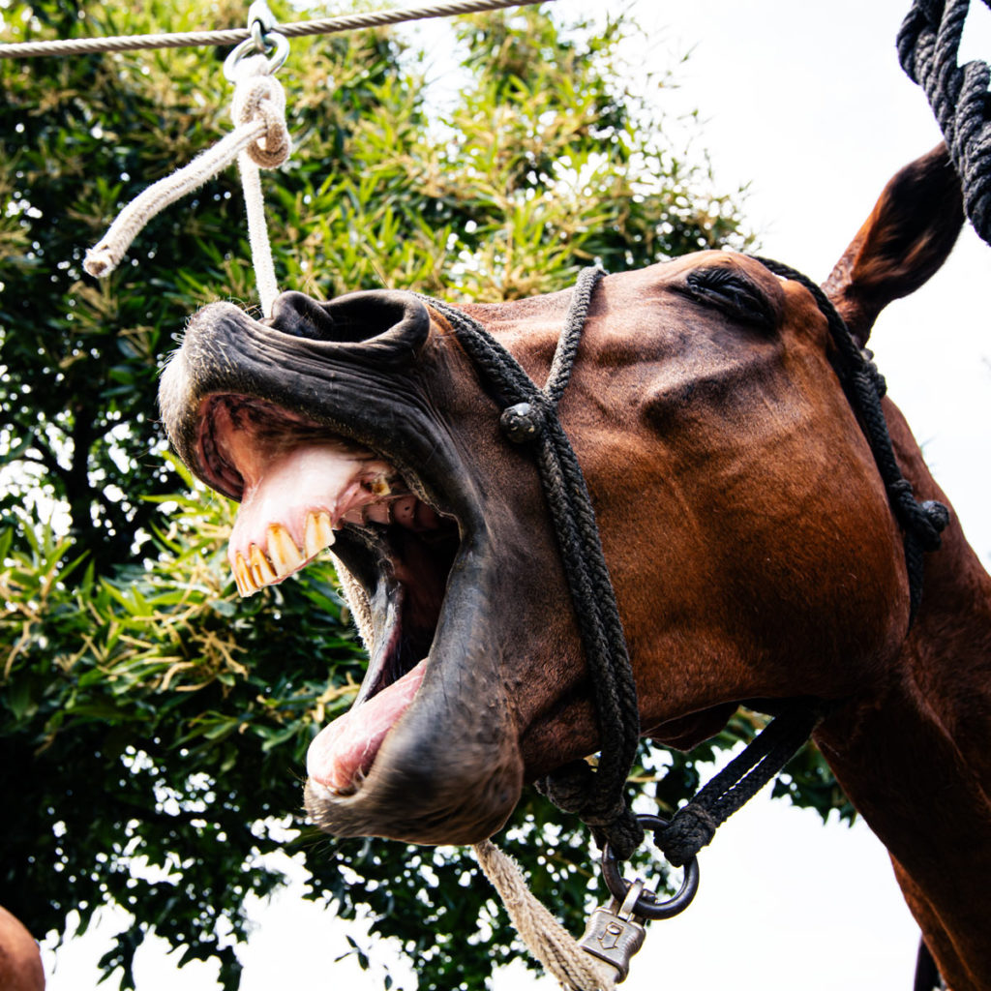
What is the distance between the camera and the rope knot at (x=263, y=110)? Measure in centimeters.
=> 110.1 centimeters.
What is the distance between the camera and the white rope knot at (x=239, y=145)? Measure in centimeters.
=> 105.2 centimeters.
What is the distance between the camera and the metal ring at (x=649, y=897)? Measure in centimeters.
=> 97.0 centimeters.
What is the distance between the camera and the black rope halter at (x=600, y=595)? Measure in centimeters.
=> 84.7 centimeters.
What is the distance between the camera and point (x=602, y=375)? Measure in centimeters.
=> 92.5 centimeters.
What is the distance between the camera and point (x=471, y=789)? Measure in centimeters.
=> 77.3 centimeters.
